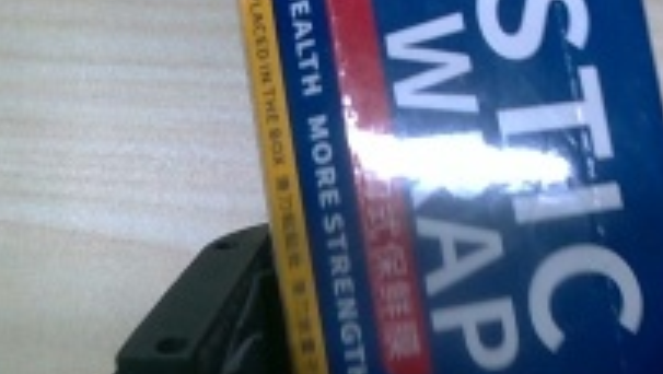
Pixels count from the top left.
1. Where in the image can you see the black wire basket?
Not in the image.
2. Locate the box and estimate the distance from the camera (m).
(493, 165), 0.085 m
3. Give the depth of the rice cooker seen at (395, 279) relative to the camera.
Not found.
